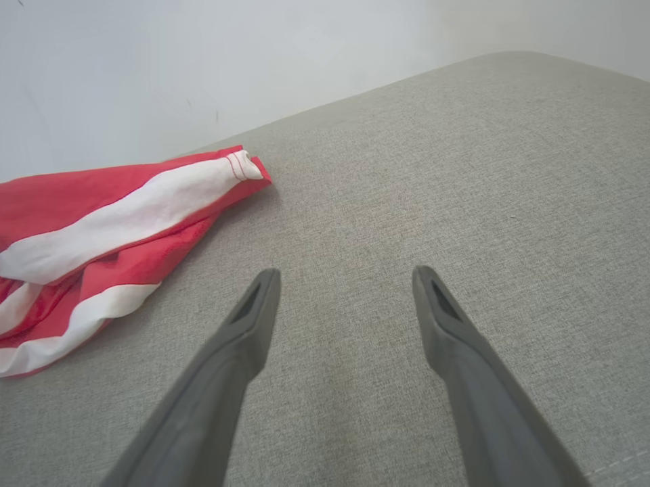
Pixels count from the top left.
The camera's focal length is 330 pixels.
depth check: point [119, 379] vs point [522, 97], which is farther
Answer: Farther: point [522, 97]
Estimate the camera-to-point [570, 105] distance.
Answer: Somewhere near 0.262 m.
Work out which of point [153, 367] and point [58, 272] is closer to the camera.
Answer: That's point [153, 367].
